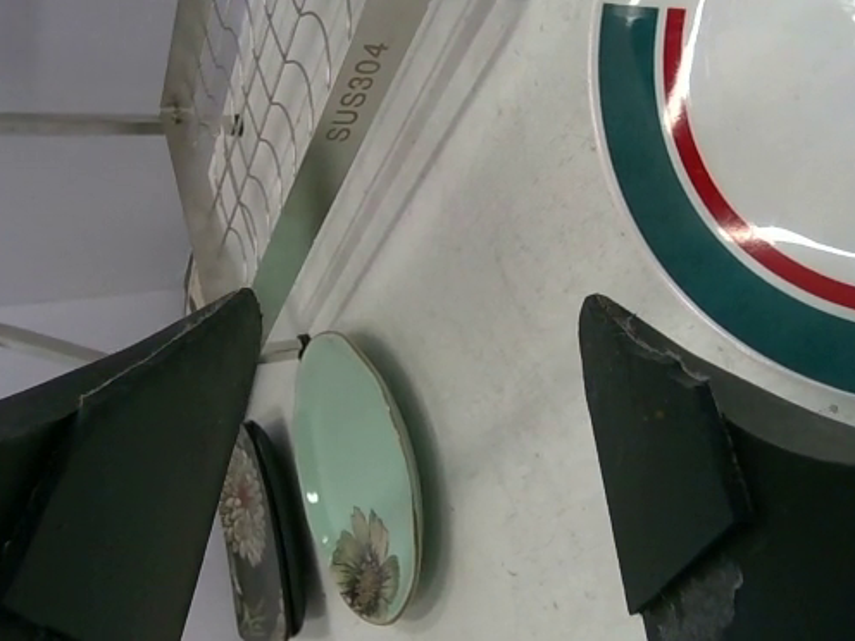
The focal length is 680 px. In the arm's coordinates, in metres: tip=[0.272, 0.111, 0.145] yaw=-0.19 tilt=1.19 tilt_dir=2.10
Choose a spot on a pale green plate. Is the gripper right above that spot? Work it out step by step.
Pale green plate: pixel (357, 476)
Going straight down, the gripper lands at: (747, 272)
Offset right in the picture ≈ -0.305 m
Offset up in the picture ≈ -0.195 m
Picture right, in the arm's axes = (cos(yaw), sin(yaw)) = (cos(-0.19), sin(-0.19)) = (0.982, -0.189)
Picture up, in the arm's axes = (-sin(yaw), cos(yaw)) = (0.189, 0.982)
Move = offset right × picture right + offset up × picture up = -0.305 × (0.982, -0.189) + (-0.195) × (0.189, 0.982) = (-0.336, -0.134) m
Target = tip + move = (0.272, 0.111) + (-0.336, -0.134) = (-0.064, -0.023) m
Length of the move = √((-0.336)² + (-0.134)²) = 0.362 m
Lined up (within 0.02 m)? 0.362 ≥ 0.02, so no
